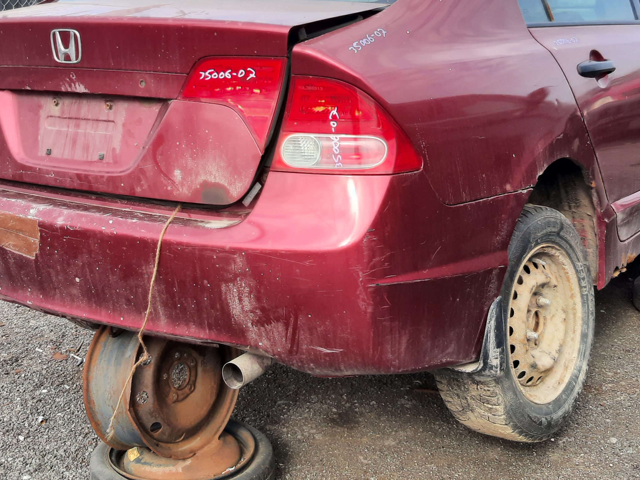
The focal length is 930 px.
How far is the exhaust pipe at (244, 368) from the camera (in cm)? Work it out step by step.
Opposite edges: (225, 383), (269, 356)
Actual span: about 11.3 cm
Span in pixels = sqrt((269 - 225)^2 + (383 - 356)^2) = 52 px
Distance from the camera = focal length * actual span / span in pixels = 930 * 11.3 / 52 = 202.1 cm
